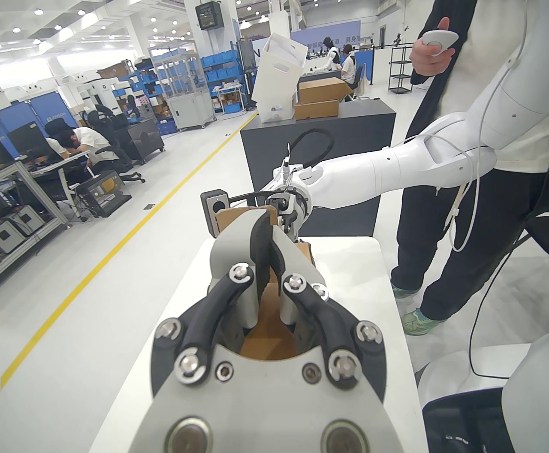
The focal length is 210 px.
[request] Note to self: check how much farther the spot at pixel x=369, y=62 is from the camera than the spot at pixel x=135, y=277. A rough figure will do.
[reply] around 3.5 m
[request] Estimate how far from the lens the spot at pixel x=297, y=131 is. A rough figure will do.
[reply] around 1.0 m
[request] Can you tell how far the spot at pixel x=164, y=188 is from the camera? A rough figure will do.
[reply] around 2.8 m
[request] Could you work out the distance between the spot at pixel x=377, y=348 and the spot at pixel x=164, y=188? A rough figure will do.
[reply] around 3.2 m
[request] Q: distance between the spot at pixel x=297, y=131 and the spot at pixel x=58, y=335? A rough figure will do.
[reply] around 2.0 m
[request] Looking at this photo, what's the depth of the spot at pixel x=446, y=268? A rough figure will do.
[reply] around 0.8 m
